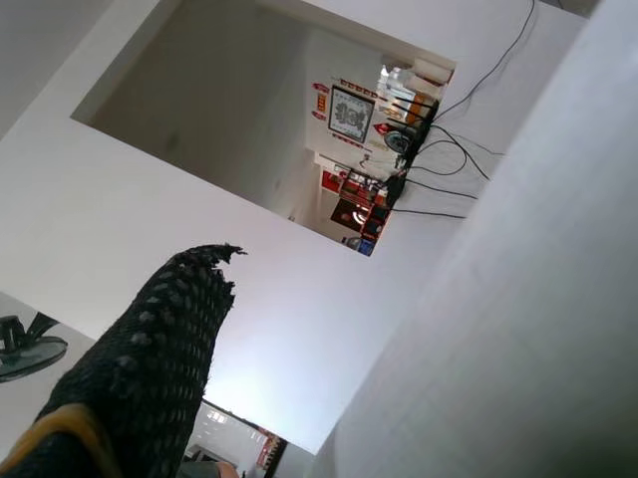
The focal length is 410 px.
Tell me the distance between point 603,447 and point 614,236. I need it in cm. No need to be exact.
Best guess: 6 centimeters.
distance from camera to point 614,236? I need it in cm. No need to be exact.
I'd estimate 11 centimeters.
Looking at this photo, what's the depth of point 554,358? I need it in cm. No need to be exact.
Approximately 12 centimeters.
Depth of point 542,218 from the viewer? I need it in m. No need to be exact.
I'd estimate 0.13 meters.
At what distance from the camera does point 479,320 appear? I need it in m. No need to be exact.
Close to 0.13 meters.
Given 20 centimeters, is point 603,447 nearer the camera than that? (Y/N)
Y.
